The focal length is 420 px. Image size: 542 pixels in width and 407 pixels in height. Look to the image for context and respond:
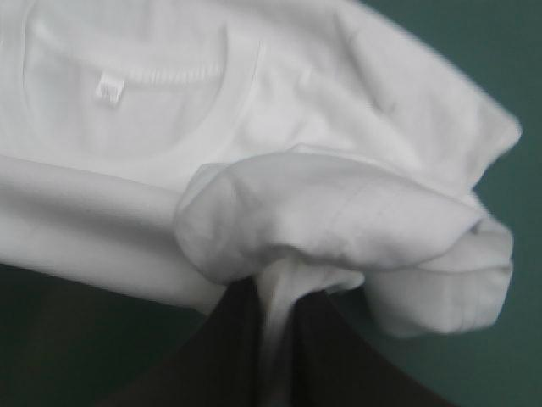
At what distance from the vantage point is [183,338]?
244 millimetres

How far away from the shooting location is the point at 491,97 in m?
0.250

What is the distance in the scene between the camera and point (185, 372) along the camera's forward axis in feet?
0.223

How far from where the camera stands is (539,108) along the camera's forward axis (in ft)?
0.811

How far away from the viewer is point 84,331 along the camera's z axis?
0.250 meters

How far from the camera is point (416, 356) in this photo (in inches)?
9.17

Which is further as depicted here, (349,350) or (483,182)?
(483,182)

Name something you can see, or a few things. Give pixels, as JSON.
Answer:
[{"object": "folded hem", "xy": [340, 228]}]

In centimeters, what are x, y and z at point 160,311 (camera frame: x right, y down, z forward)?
(-6.5, 7.5, 24.8)

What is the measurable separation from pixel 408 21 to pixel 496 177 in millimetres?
110

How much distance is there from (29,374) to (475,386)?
0.254 m

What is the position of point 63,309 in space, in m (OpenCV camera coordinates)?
(-0.124, 0.076, 0.254)

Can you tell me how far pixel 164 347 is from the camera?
0.245 metres

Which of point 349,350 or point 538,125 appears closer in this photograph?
point 349,350

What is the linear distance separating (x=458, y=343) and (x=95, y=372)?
0.681 ft

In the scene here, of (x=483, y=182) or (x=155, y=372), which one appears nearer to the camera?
(x=155, y=372)

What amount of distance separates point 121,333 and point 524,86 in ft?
0.916

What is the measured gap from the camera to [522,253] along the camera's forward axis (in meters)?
0.238
